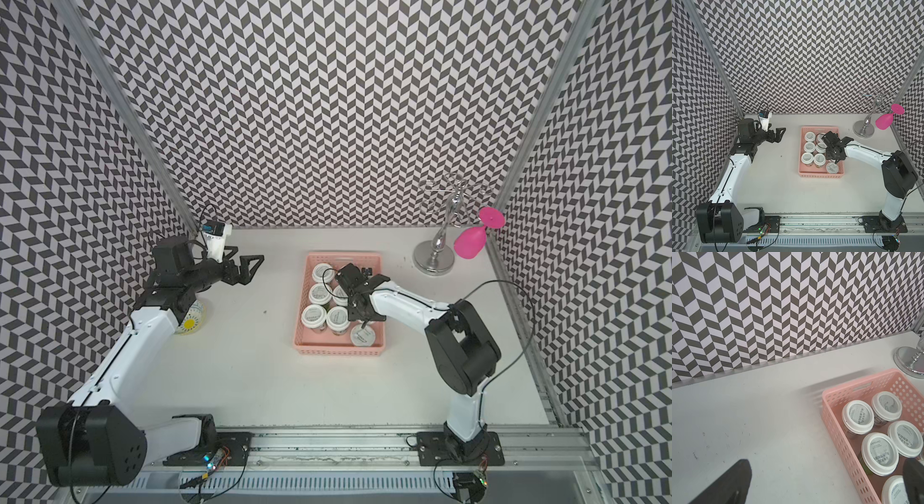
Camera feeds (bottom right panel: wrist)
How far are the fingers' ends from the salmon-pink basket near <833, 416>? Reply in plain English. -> 240 millimetres in a straight line.
